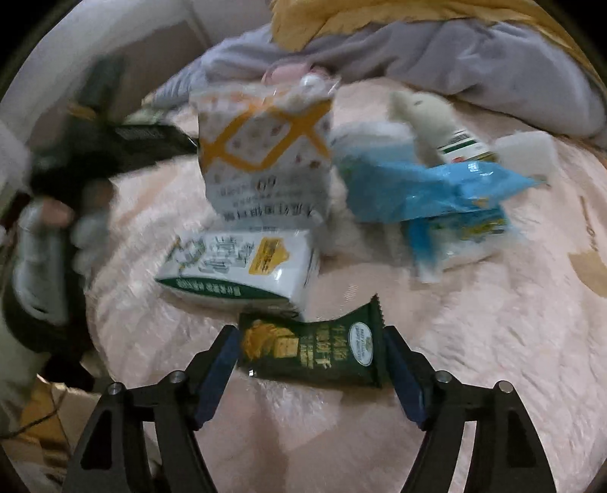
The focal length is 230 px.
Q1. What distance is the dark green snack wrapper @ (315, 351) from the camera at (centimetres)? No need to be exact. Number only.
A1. 12

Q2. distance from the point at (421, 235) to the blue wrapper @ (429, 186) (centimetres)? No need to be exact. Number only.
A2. 4

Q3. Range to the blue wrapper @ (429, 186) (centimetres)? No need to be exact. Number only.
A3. 11

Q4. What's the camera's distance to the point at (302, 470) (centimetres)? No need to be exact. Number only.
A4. 9

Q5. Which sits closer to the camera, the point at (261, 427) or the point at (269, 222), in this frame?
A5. point at (261, 427)

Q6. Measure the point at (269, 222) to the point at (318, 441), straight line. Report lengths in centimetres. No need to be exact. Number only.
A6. 14

